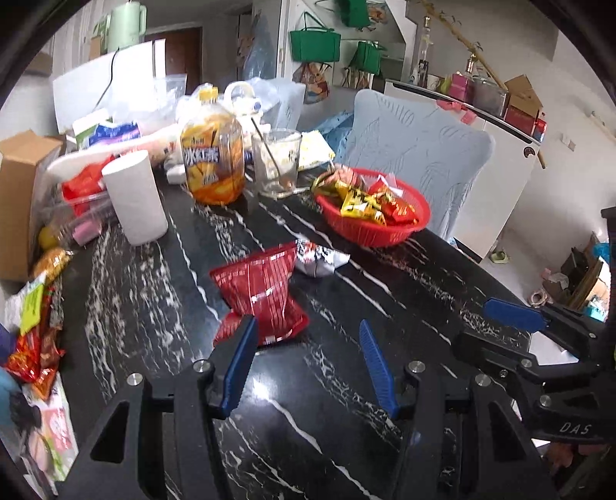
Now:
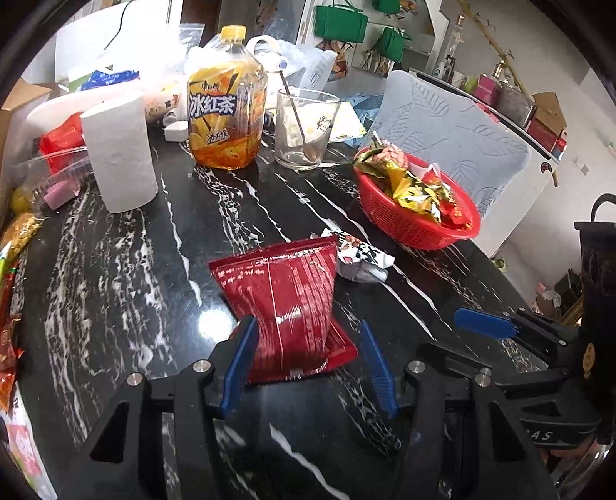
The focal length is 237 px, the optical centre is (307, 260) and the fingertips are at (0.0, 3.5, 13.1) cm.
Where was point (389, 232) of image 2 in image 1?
[347, 236]
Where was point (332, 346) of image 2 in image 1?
[291, 316]
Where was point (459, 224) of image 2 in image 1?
[403, 221]
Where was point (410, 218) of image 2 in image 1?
[357, 223]
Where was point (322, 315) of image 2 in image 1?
[280, 294]
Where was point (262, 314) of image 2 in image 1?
[243, 299]
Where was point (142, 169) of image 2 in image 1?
[155, 210]
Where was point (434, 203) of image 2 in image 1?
[376, 208]
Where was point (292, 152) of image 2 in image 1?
[271, 182]
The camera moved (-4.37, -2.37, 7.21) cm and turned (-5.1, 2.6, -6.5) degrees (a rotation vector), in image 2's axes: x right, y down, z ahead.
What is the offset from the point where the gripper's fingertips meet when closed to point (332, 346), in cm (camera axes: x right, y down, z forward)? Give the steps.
Match in image 1: (291, 316)
Lens distortion: small
With the camera's turn undone = (291, 316) rotated by (5.1, -2.6, 6.5) degrees = (276, 292)
Shift in x = 276 - 332 = -56 px
Pixels from centre = 276 - 307 = -31 px
Depth = (focal length * move right - pixels from centre * move ahead) / shift = (237 * (-4.37) - (-31) * 7.21) / (-56) = (-1035.69 - (-223.51)) / (-56) = -812.18 / (-56) = 14.5 cm
Right of the camera: about 1.6 cm
Down from the camera: about 5.6 cm
From the fingertips = (right, down, depth) - fingertips = (1.6, 5.6, 14.5) - (0.0, 3.5, 13.1) = (1.6, 2.1, 1.4) cm
If I closed now, would that point be between the fingertips? no
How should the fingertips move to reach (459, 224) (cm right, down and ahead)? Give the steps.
Match in image 1: (403, 221)
Lens distortion: too large to triangulate
Depth by eye: about 21.3 cm
Right of the camera: about 16.2 cm
Down from the camera: about -3.8 cm
From the fingertips = (right, down, depth) - fingertips = (16.2, -3.8, 21.3) - (0.0, 3.5, 13.1) = (16.2, -7.3, 8.2) cm
If I closed now, would that point be between the fingertips? no
